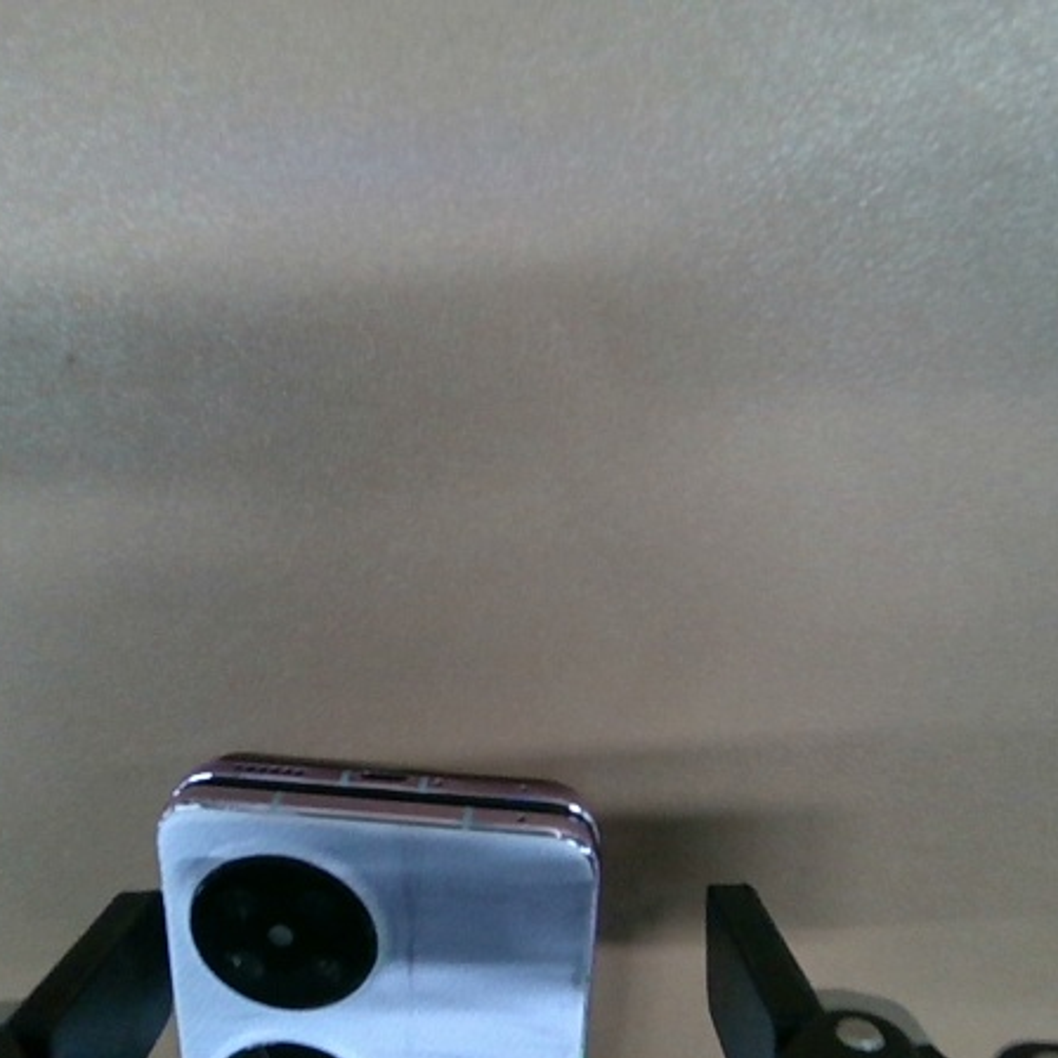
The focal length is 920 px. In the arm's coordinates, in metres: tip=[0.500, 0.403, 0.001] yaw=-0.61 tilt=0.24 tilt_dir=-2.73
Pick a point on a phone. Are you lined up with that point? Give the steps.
Phone: pixel (381, 926)
Where the gripper would land: (439, 903)
Error right in the image ≈ -0.006 m
Error up in the image ≈ 0.007 m (measured parallel to the ground, though from here the point appears below the landing spot)
Image right, in the arm's axes = (cos(yaw), sin(yaw)) = (cos(-0.61), sin(-0.61)) = (0.820, -0.573)
Image up, in the arm's axes = (-sin(yaw), cos(yaw)) = (0.573, 0.820)
Move = error right × image right + error up × image up = -0.006 × (0.820, -0.573) + 0.007 × (0.573, 0.820) = (-0.001, 0.009) m
New position = tip + move = (0.500, 0.403) + (-0.001, 0.009) = (0.499, 0.412) m
Length of the move = √((-0.001)² + 0.009²) = 0.009 m
Lined up (within 0.02 m)? 0.009 < 0.02, so yes
